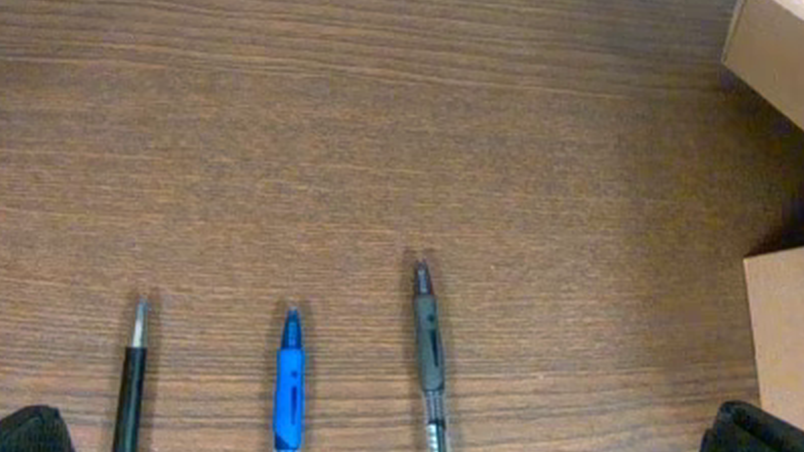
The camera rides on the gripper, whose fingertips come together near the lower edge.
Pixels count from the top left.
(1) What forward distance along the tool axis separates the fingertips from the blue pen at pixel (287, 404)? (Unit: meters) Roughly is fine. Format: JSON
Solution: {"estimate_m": 0.14}
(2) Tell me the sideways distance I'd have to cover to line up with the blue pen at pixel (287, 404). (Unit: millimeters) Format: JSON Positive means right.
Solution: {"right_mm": -45}
